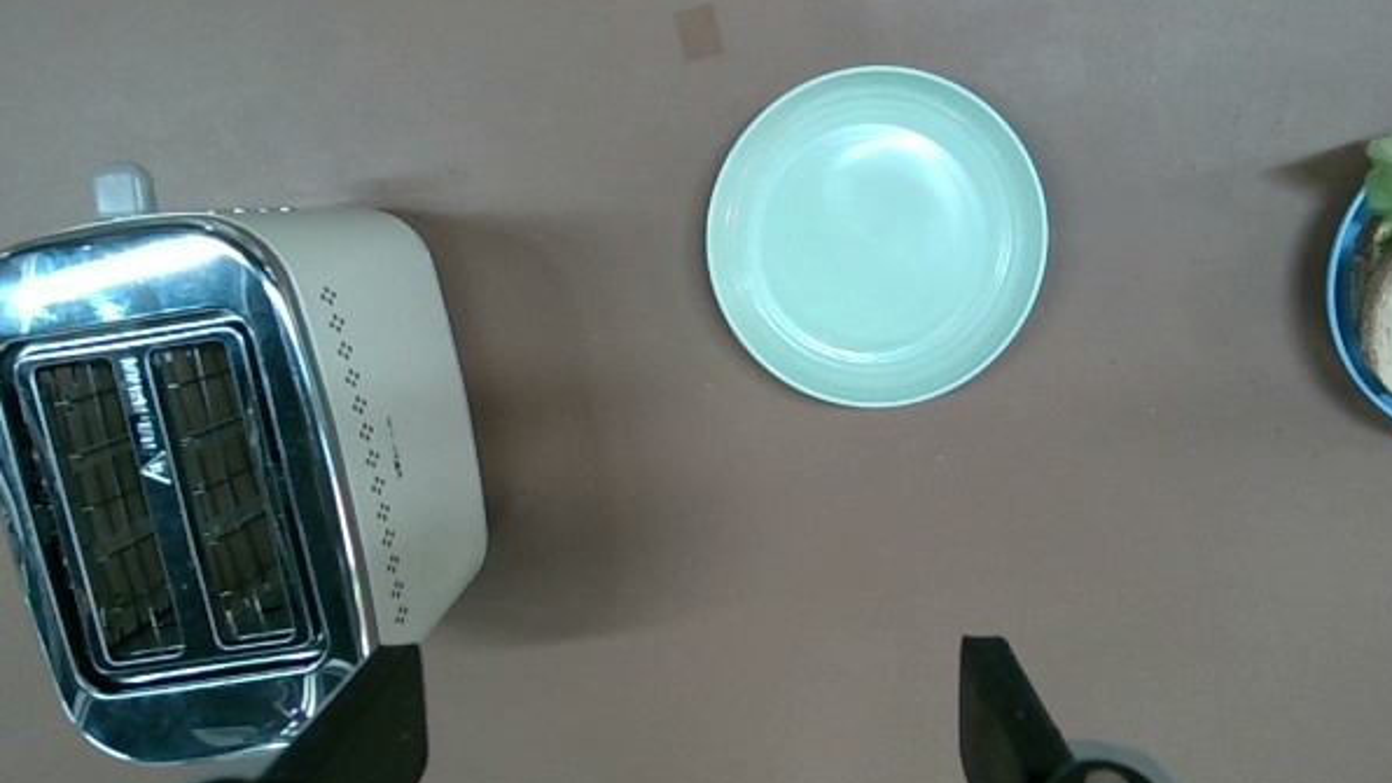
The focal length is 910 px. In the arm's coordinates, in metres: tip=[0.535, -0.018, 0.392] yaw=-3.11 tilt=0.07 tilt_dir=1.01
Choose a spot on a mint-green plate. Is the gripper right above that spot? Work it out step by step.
Mint-green plate: pixel (879, 216)
Where the gripper would land: (763, 327)
Offset right in the image ~ 0.070 m
Offset up in the image ~ 0.065 m
Image right, in the arm's axes = (cos(yaw), sin(yaw)) = (cos(-3.11), sin(-3.11)) = (-1.000, -0.032)
Image up, in the arm's axes = (-sin(yaw), cos(yaw)) = (0.032, -1.000)
Move = offset right * image right + offset up * image up = 0.070 * (-1.000, -0.032) + 0.065 * (0.032, -1.000) = (-0.068, -0.067) m
New position = tip + move = (0.535, -0.018) + (-0.068, -0.067) = (0.467, -0.085) m
Length of the move = sqrt((-0.068)**2 + (-0.067)**2) = 0.095 m
Lined up (within 0.02 m)? 0.095 >= 0.02, so no
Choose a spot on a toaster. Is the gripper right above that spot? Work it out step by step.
Toaster: pixel (241, 484)
Where the gripper would land: (763, 327)
Offset right in the image ~ -0.240 m
Offset up in the image ~ -0.048 m
Image right, in the arm's axes = (cos(yaw), sin(yaw)) = (cos(-3.11), sin(-3.11)) = (-1.000, -0.032)
Image up, in the arm's axes = (-sin(yaw), cos(yaw)) = (0.032, -1.000)
Move = offset right * image right + offset up * image up = -0.240 * (-1.000, -0.032) + (-0.048) * (0.032, -1.000) = (0.238, 0.056) m
New position = tip + move = (0.535, -0.018) + (0.238, 0.056) = (0.773, 0.038) m
Length of the move = sqrt(0.238**2 + 0.056**2) = 0.244 m
Lined up (within 0.02 m)? 0.244 >= 0.02, so no
